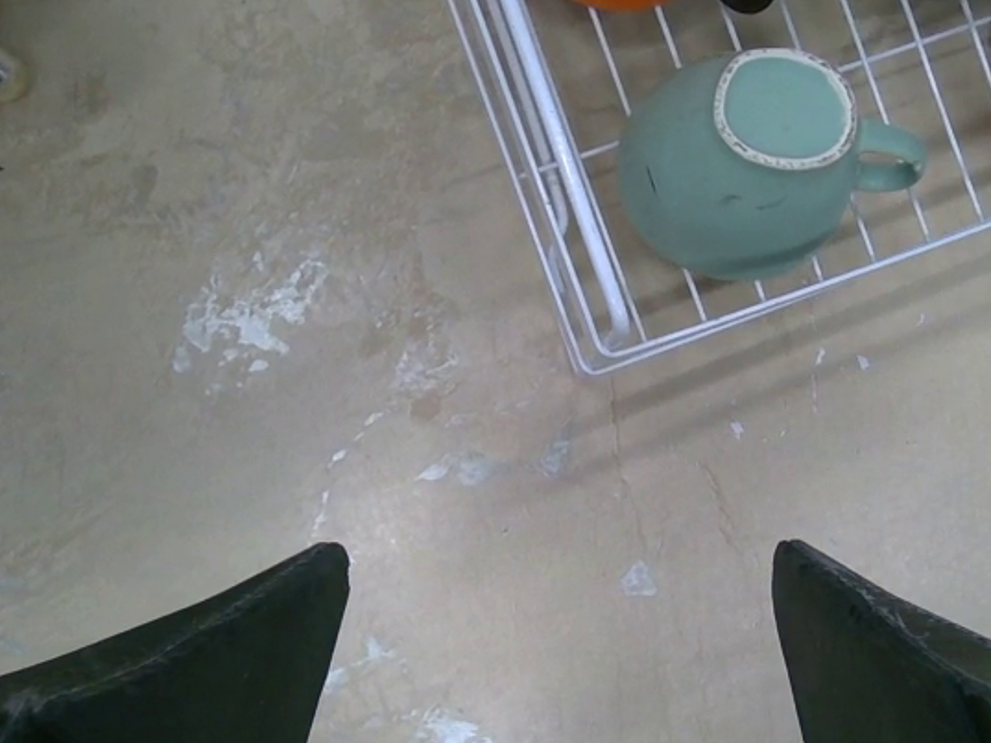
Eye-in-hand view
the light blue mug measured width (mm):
88
